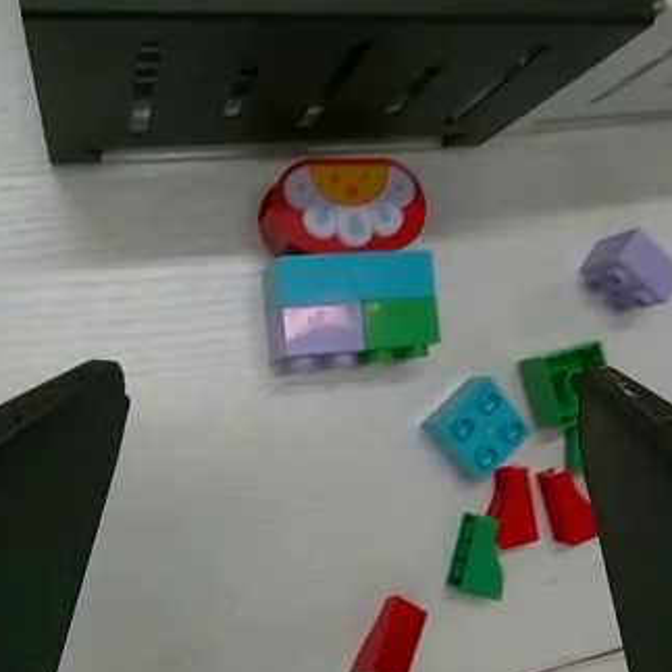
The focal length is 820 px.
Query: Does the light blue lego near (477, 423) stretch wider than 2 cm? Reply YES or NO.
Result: YES.
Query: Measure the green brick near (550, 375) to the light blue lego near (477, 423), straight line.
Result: Roughly 4.3 cm.
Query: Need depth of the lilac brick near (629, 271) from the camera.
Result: Roughly 36.4 cm.
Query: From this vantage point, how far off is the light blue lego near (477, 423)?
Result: Roughly 34.2 cm.
